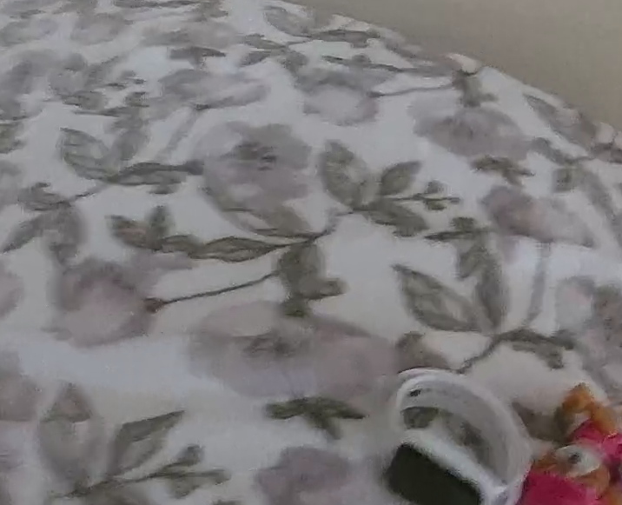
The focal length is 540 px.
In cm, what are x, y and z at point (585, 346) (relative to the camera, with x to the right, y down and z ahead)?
(13.3, 3.8, 23.1)

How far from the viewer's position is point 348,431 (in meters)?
0.197

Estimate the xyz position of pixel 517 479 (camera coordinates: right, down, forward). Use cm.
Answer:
(7.4, 7.3, 16.3)

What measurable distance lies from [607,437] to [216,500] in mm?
155

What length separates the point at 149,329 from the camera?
22.0 cm

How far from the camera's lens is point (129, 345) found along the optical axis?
0.207m

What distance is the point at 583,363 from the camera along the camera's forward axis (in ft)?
0.738

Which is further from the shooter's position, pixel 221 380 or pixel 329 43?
pixel 329 43

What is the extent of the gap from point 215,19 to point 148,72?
8.9 centimetres

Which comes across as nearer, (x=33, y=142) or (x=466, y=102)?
(x=33, y=142)

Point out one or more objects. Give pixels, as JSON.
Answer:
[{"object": "white smartwatch", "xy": [450, 448]}]

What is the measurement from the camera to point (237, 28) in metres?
0.387

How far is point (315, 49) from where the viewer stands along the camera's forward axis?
370 millimetres

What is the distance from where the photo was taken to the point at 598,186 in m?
0.305

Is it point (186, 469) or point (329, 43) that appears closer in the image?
point (186, 469)

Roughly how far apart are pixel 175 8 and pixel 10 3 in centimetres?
19.6

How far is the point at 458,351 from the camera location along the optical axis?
0.212 m

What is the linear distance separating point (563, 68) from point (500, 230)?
193 millimetres
